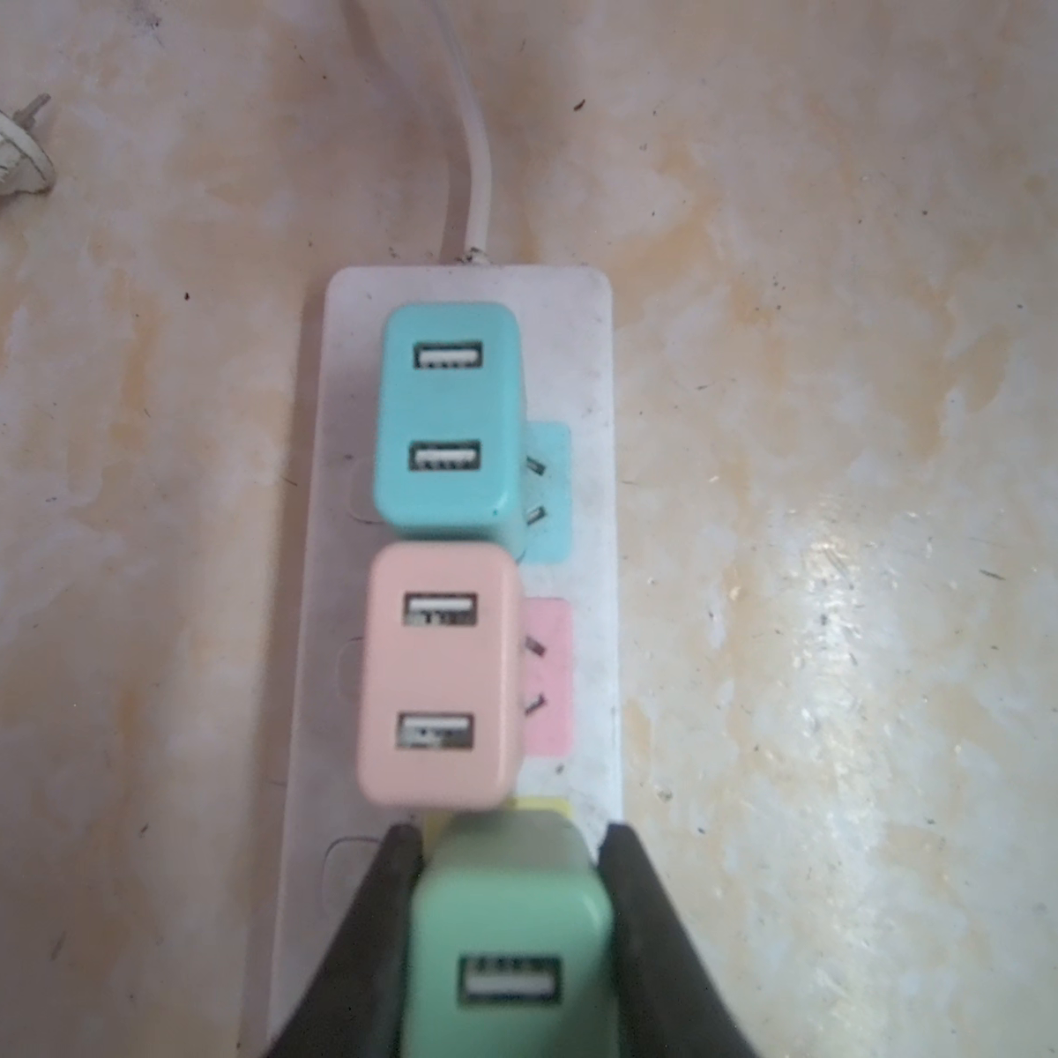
**Question:** In 'the white power strip is ___ the camera than the teal charger seen at (454, 406)', which phrase, closer to or farther from, would make the sentence right?
**Answer:** Farther from

**Question:** Trimming the image from the bottom edge upward, which of the pink charger seen at (442, 629) or the white power strip stays visible longer?
**Answer:** The white power strip

**Question:** To focus on the white power strip instead of the pink charger seen at (442, 629), should a photographer set the lens farther or nearer?
**Answer:** Farther

